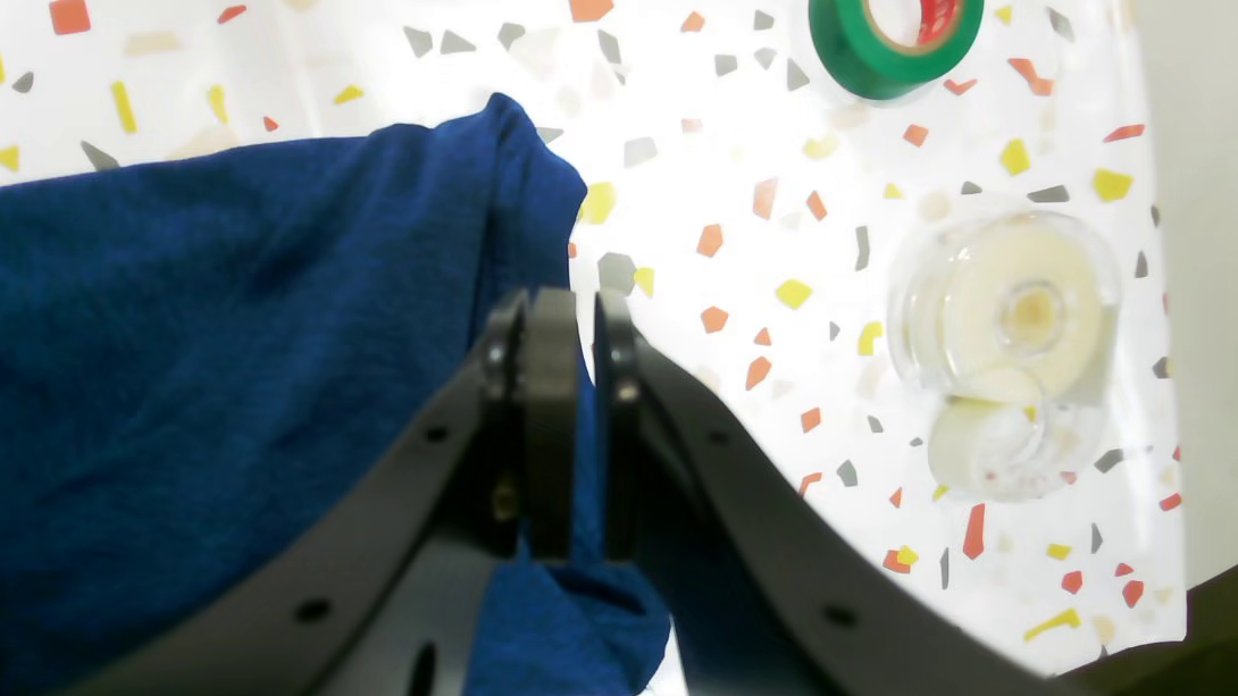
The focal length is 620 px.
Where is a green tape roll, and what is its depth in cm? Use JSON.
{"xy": [878, 68], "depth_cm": 19.9}
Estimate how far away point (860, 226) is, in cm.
21.5
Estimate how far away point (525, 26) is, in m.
0.185
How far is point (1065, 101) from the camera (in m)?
0.227
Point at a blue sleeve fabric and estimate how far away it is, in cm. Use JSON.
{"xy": [207, 312], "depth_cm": 16.6}
